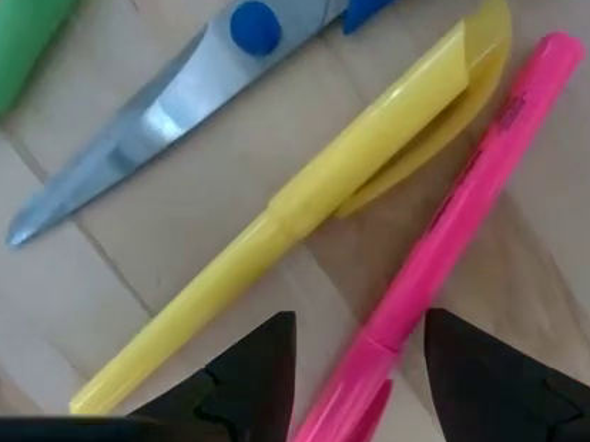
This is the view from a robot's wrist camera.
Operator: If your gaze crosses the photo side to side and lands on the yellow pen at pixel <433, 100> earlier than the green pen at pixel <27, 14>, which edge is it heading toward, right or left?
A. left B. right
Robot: A
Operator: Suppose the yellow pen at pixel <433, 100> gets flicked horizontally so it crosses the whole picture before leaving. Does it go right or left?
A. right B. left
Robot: B
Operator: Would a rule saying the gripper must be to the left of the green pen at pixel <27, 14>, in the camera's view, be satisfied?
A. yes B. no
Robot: B
